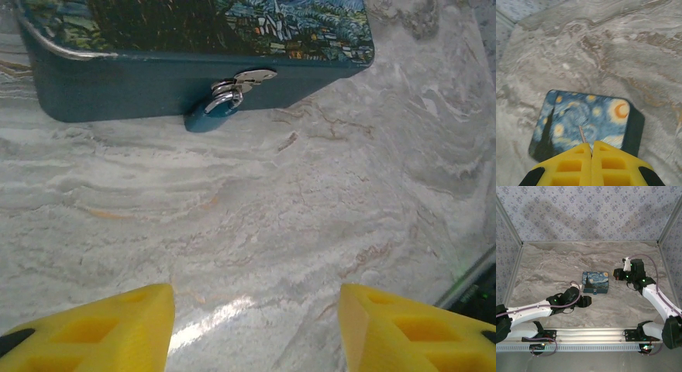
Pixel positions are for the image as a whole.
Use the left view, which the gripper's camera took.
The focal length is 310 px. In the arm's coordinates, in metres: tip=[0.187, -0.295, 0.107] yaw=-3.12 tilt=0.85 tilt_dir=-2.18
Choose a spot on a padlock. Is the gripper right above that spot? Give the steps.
Padlock: pixel (211, 114)
Going straight down, the gripper lands at: (162, 278)
Offset right in the picture ≈ 0.014 m
Offset up in the picture ≈ 0.090 m
Picture right, in the arm's axes = (cos(yaw), sin(yaw)) = (cos(-3.12), sin(-3.12)) = (-1.000, -0.022)
Picture up, in the arm's axes = (-sin(yaw), cos(yaw)) = (0.022, -1.000)
Move = offset right × picture right + offset up × picture up = 0.014 × (-1.000, -0.022) + 0.090 × (0.022, -1.000) = (-0.012, -0.090) m
Target = tip + move = (0.187, -0.295) + (-0.012, -0.090) = (0.175, -0.385) m
Distance to move = √((-0.012)² + (-0.090)²) = 0.091 m
Lined up (within 0.02 m)? 0.091 ≥ 0.02, so no
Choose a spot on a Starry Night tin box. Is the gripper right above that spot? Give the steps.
Starry Night tin box: pixel (139, 81)
Going straight down, the gripper lands at: (162, 278)
Offset right in the picture ≈ -0.031 m
Offset up in the picture ≈ 0.082 m
Picture right, in the arm's axes = (cos(yaw), sin(yaw)) = (cos(-3.12), sin(-3.12)) = (-1.000, -0.022)
Picture up, in the arm's axes = (-sin(yaw), cos(yaw)) = (0.022, -1.000)
Move = offset right × picture right + offset up × picture up = -0.031 × (-1.000, -0.022) + 0.082 × (0.022, -1.000) = (0.033, -0.081) m
Target = tip + move = (0.187, -0.295) + (0.033, -0.081) = (0.220, -0.376) m
Distance to move = √(0.033² + (-0.081)²) = 0.087 m
Lined up (within 0.02 m)? 0.087 ≥ 0.02, so no
